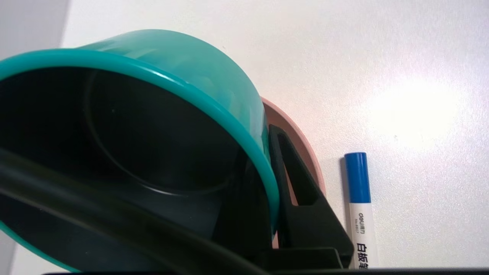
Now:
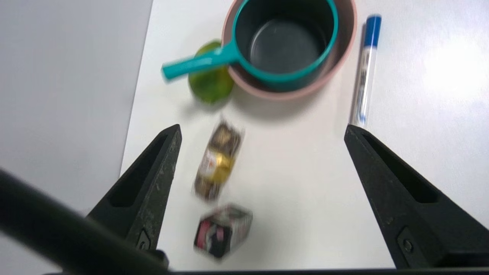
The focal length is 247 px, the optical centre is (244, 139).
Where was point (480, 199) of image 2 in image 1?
out of view
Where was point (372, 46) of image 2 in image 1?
[363, 201]
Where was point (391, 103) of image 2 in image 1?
out of view
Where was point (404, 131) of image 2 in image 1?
out of view
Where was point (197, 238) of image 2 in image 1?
out of view
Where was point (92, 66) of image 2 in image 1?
out of view
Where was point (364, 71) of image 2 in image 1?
[362, 244]
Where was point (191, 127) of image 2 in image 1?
out of view
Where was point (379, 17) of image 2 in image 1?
[362, 157]
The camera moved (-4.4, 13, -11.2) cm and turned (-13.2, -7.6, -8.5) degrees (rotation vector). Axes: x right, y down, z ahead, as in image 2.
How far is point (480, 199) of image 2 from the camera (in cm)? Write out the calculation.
Same point in image 1: out of view, so can't triangulate
Depth by eye ~ 25.4 cm
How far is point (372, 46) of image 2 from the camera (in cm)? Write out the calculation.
Same point in image 1: (363, 201)
Lens distortion: small
Corrected for the turn = (363, 201) rotated by (13.2, 7.6, 8.5) degrees = (394, 165)
Shift in y = 165 - 46 = 119 px
Pixels from centre = 165 - 139 = 26 px
Depth = (focal length * move down - pixels from centre * move ahead) / shift = (247 * 13 - 26 * (-11.2)) / 119 = (3211 - (-291.2)) / 119 = 3502.2 / 119 = 29.4 cm
